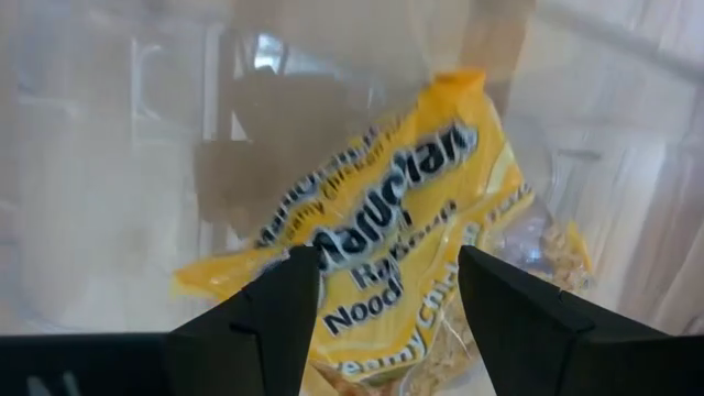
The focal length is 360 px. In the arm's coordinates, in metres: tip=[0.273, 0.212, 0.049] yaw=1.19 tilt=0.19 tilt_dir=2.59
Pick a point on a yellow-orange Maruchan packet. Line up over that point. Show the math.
Yellow-orange Maruchan packet: pixel (421, 193)
Where the gripper would land: (386, 258)
Offset right in the picture ≈ 0.011 m
Offset up in the picture ≈ 0.021 m
Picture right, in the arm's axes = (cos(yaw), sin(yaw)) = (cos(1.19), sin(1.19)) = (0.372, 0.928)
Picture up, in the arm's axes = (-sin(yaw), cos(yaw)) = (-0.928, 0.372)
Move = offset right · picture right + offset up · picture up = 0.011 · (0.372, 0.928) + 0.021 · (-0.928, 0.372) = (-0.015, 0.018) m
Target = tip + move = (0.273, 0.212) + (-0.015, 0.018) = (0.258, 0.230) m
Length of the move = √((-0.015)² + 0.018²) = 0.023 m
Lined up already (within 0.02 m)? 0.023 ≥ 0.02, so no
